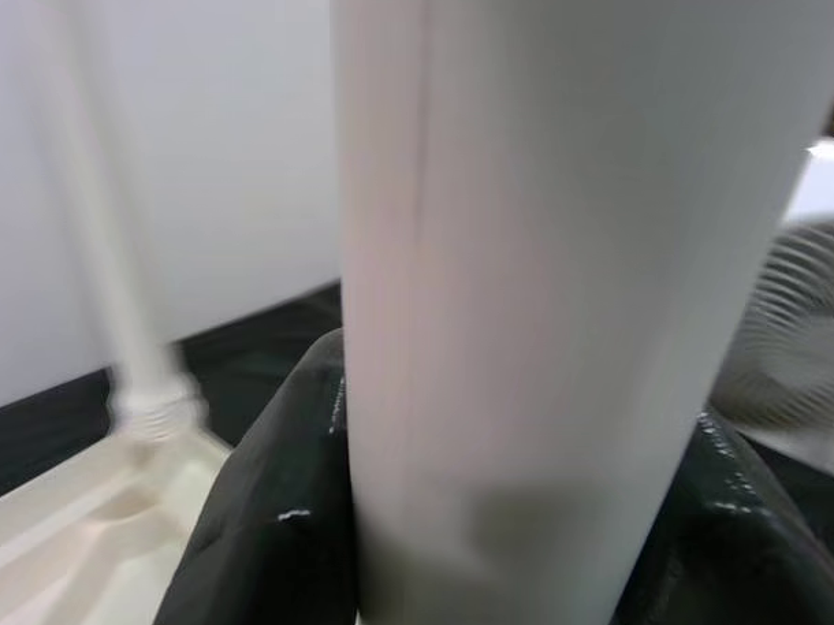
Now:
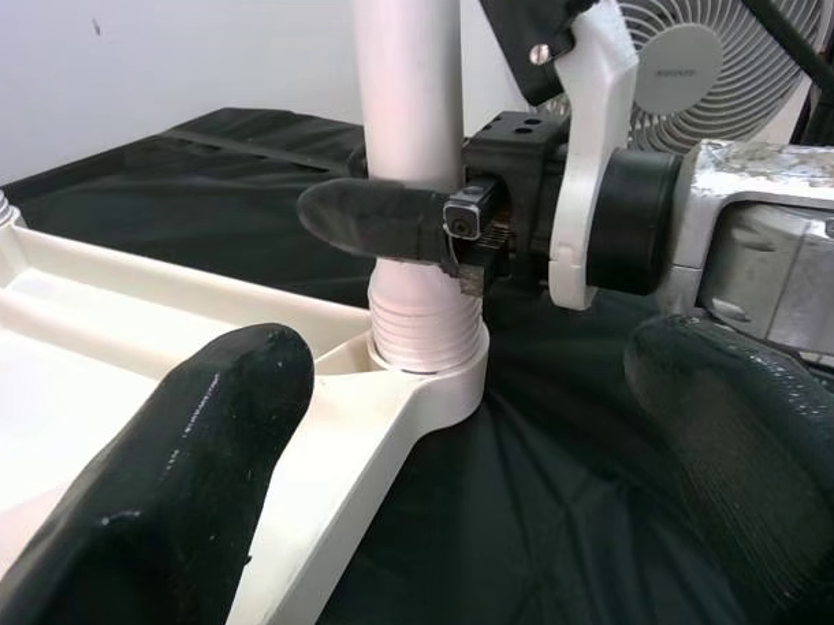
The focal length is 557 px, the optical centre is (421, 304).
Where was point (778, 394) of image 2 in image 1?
on the gripper
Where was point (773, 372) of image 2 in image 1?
on the gripper
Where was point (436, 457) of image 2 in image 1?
out of view
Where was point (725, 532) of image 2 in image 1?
on the gripper
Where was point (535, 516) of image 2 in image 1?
out of view
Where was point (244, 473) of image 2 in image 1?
on the gripper
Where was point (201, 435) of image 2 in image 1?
on the gripper
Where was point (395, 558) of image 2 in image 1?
out of view
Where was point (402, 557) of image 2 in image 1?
out of view
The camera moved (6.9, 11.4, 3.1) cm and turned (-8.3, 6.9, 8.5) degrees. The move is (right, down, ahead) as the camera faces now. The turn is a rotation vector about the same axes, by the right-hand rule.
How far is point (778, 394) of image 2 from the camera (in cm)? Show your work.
Same point in image 1: it moves with the camera, so can't triangulate
Depth by eye ≈ 6.9 cm
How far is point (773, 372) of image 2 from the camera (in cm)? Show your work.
Same point in image 1: it moves with the camera, so can't triangulate
Depth by eye ≈ 7.2 cm
